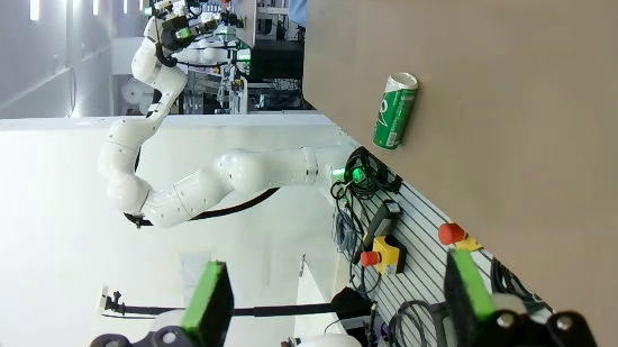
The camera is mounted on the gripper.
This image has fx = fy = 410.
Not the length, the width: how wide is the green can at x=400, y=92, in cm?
Around 5.3 centimeters, I'd say.
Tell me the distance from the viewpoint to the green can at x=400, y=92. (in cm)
66.3 centimeters, roughly.
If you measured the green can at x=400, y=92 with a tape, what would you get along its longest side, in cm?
It's 13.9 centimeters long.
